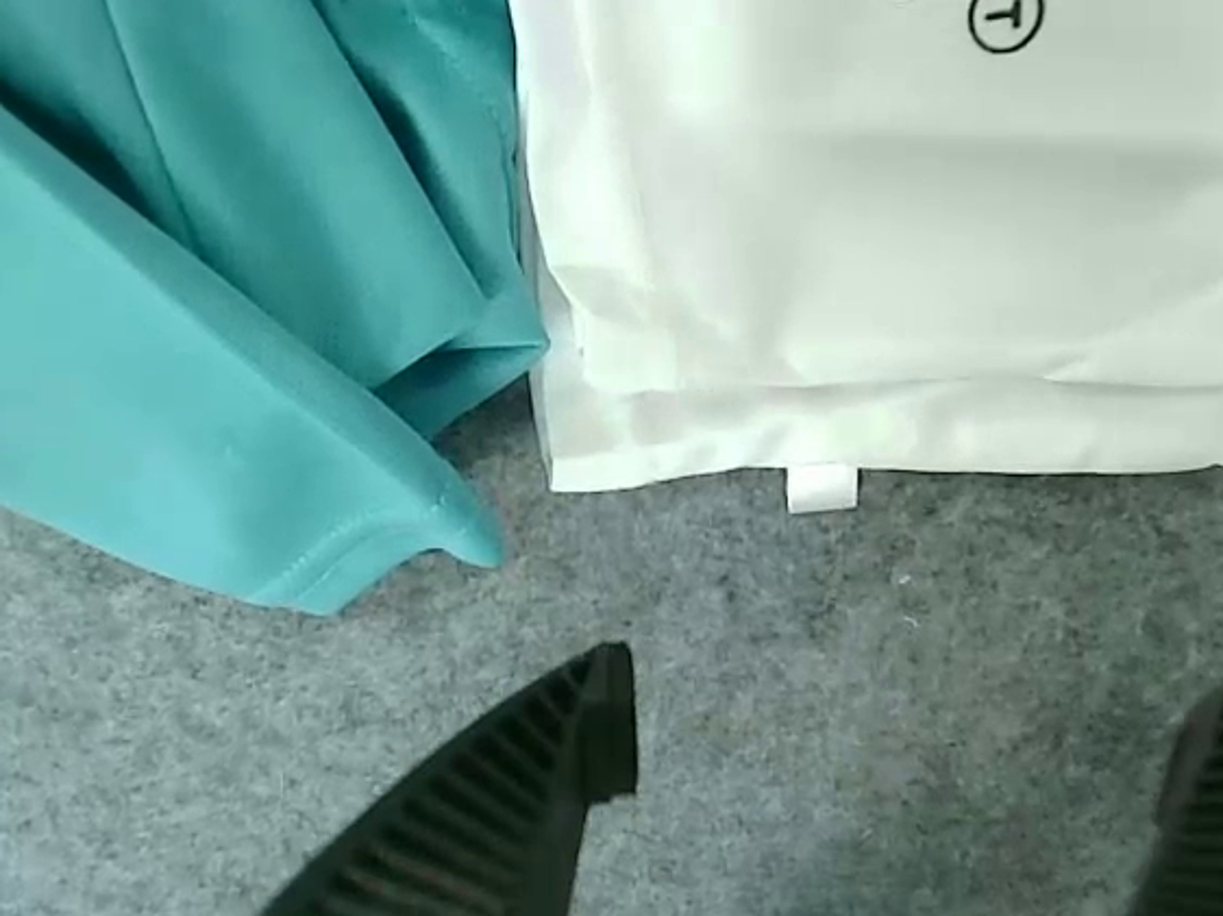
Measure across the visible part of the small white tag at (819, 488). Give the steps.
Physical size ≈ 1.4 cm
Opposite edges: (786, 488), (856, 488)
Size in the image = 856 - 786 = 70 px
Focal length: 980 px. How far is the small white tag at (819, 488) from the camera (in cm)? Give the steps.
Depth = focal length × physical size / size in the image = 980 × 1.4 / 70 = 19.6 cm
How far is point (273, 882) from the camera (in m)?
0.232
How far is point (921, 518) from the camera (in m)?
0.201
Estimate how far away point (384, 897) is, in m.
0.087
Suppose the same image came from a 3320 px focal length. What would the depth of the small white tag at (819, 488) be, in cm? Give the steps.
Depth = focal length × physical size / size in the image = 3320 × 1.4 / 70 = 66.4 cm
